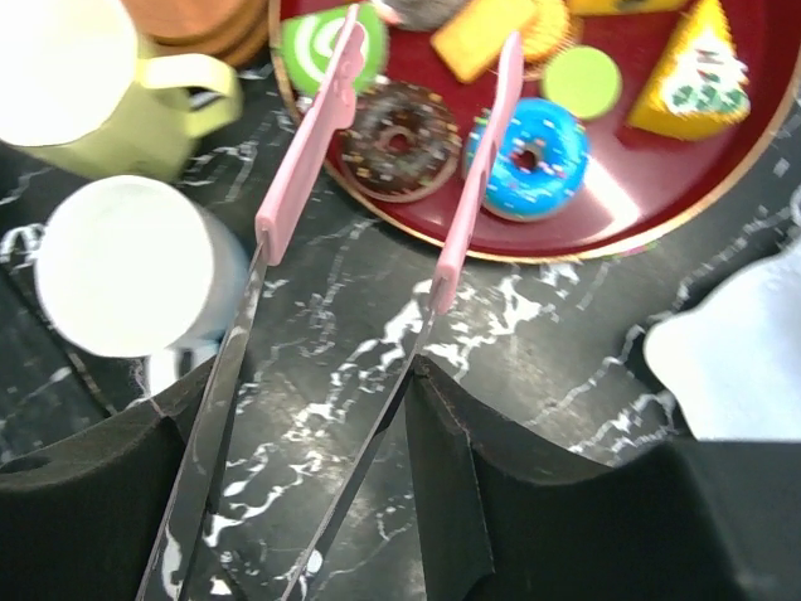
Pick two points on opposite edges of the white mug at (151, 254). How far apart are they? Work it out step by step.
Actual span ~ 8.5 cm
Opposite edges: (90, 351), (187, 199)
Apparent span = sqrt((187 - 90)**2 + (351 - 199)**2) = 180 px
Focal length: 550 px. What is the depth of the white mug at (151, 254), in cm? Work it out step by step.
Depth = focal length * actual span / apparent span = 550 * 8.5 / 180 = 26.0 cm
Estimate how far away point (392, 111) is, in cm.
30.9
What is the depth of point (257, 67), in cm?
35.1
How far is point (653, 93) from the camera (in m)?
0.297
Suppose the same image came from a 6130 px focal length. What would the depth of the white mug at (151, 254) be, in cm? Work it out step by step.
Depth = focal length * actual span / apparent span = 6130 * 8.5 / 180 = 289.5 cm
